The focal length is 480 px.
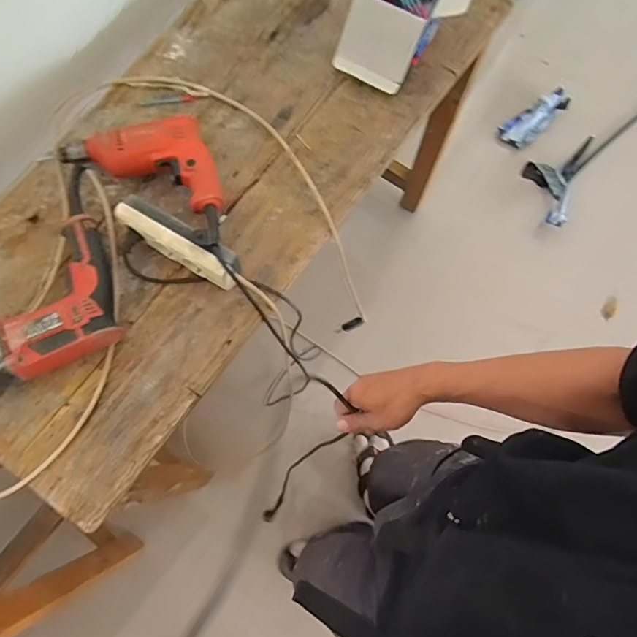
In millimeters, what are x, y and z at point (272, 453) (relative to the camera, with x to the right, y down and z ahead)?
(-150, 441, 1531)

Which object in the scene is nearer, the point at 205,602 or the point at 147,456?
the point at 147,456

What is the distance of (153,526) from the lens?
131.7 cm

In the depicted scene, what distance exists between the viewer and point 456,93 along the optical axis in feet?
3.469

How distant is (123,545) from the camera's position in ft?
3.881

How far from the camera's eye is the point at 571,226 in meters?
1.620

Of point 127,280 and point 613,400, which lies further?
point 127,280

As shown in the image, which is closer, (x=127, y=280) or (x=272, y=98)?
(x=127, y=280)

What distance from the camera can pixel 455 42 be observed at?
2.862 ft

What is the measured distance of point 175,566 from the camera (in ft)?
4.244

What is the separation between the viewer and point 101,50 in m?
1.143

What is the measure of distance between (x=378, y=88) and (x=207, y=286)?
0.431 metres

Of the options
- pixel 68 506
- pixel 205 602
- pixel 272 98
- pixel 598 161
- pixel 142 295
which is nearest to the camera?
pixel 68 506

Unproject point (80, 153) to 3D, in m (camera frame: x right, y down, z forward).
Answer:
(-0.359, -0.244, 0.749)

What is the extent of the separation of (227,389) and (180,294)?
2.784 feet

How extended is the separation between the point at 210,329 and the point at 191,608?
0.997 metres

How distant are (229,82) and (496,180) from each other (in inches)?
43.86

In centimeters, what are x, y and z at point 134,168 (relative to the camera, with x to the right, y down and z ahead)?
(-27.5, -21.9, 73.8)

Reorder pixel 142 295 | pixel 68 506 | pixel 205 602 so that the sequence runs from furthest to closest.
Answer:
1. pixel 205 602
2. pixel 142 295
3. pixel 68 506

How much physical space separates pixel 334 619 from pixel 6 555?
3.249 ft

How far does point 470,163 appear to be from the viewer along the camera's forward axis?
1.645 m

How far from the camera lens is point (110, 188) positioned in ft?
2.532

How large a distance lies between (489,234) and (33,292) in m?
1.471
